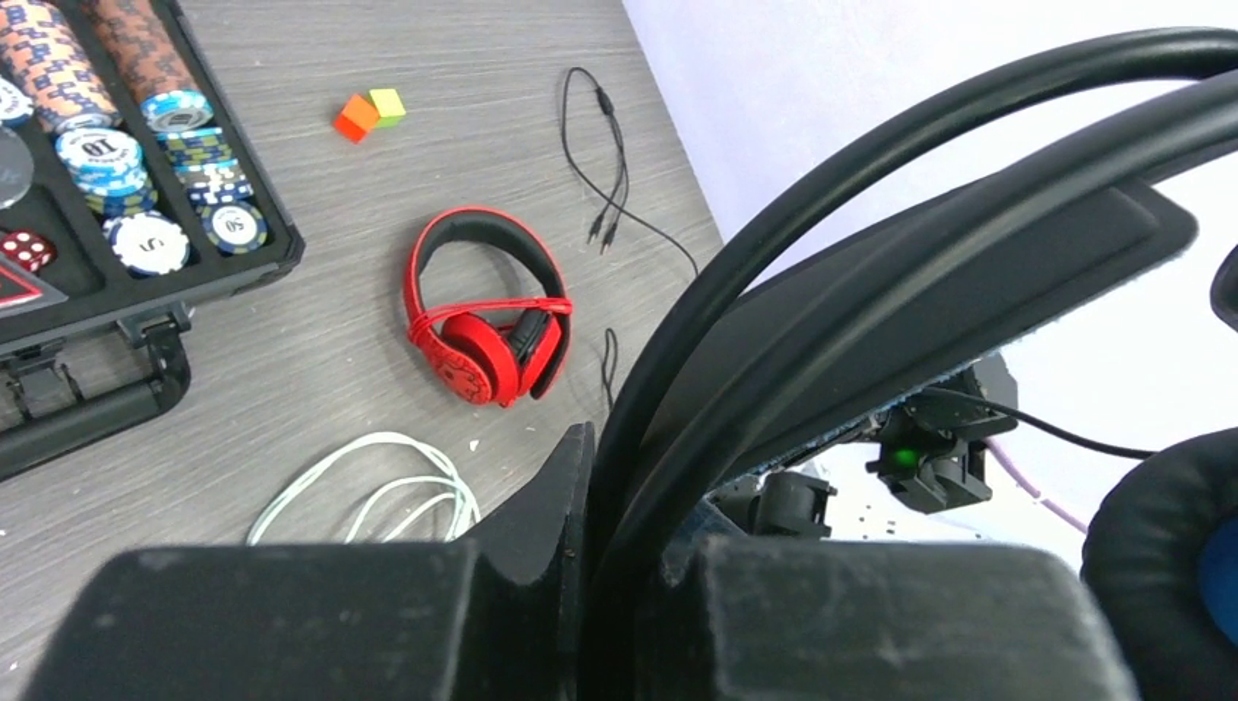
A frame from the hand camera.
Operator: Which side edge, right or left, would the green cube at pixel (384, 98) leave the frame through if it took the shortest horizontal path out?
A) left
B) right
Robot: A
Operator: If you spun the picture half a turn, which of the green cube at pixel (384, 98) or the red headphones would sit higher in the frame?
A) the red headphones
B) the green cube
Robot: A
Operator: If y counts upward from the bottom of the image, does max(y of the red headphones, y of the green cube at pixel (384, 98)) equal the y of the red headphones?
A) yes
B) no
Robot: B
